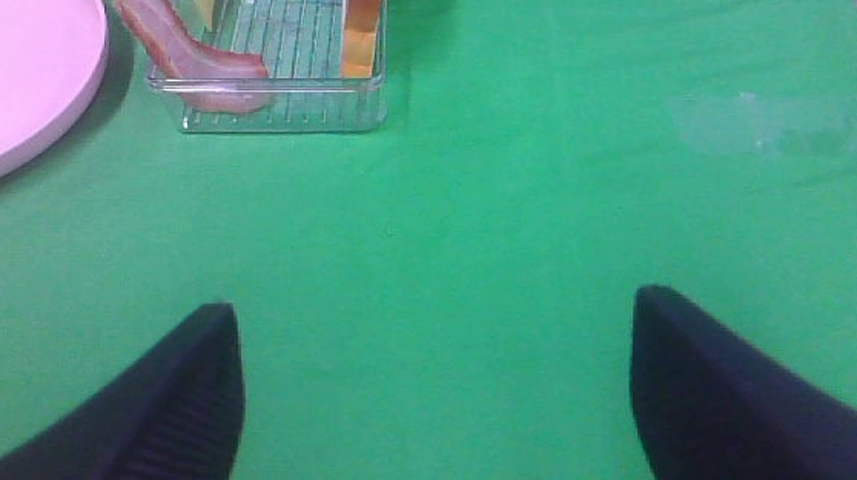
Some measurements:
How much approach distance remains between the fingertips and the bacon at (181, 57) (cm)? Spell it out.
Thirty-four centimetres
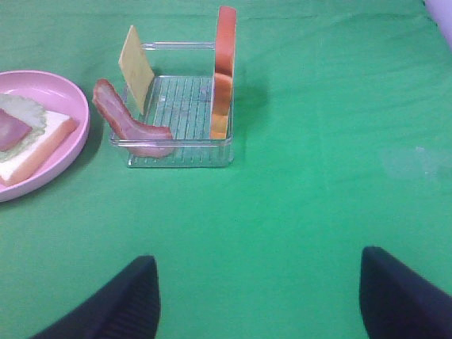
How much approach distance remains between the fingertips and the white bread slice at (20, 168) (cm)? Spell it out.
Thirty-one centimetres
